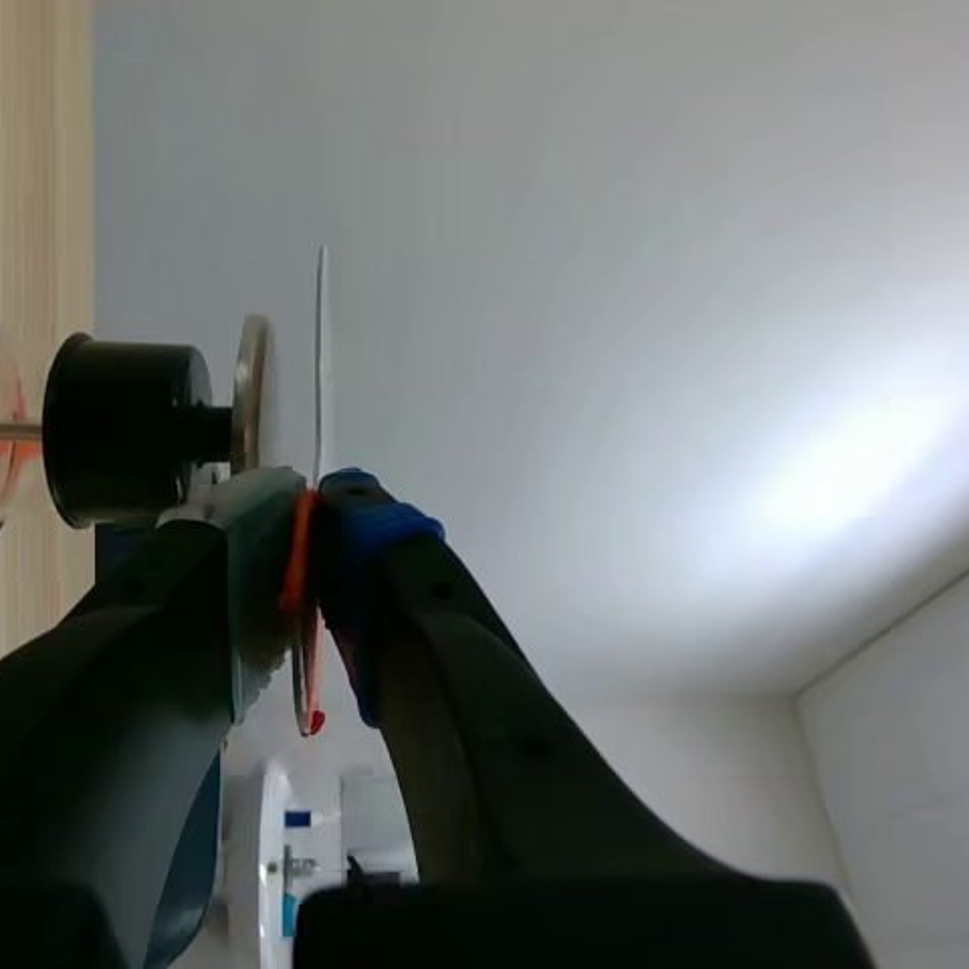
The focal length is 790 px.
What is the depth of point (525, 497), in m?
1.757
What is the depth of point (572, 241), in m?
1.188
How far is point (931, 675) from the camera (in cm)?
214.9
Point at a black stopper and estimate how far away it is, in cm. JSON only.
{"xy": [134, 422], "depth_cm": 14.7}
